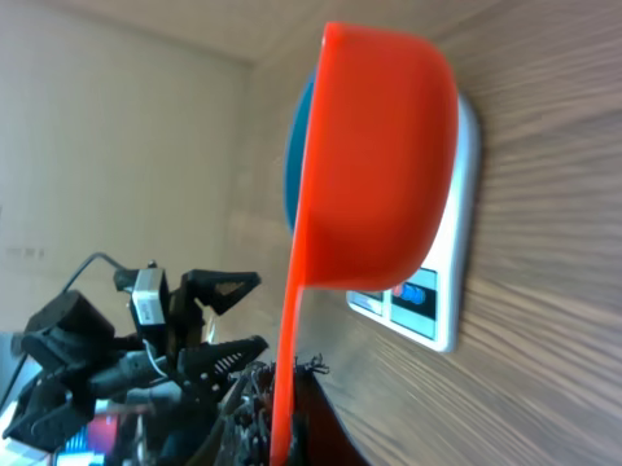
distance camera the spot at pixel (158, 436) about 16.4 inches
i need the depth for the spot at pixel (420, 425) about 14.1 inches
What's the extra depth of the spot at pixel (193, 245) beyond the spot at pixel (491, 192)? about 30.4 inches
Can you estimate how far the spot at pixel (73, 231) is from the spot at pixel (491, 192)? about 37.3 inches
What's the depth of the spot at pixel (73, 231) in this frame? about 37.8 inches
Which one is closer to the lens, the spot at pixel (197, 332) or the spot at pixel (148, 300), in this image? the spot at pixel (148, 300)
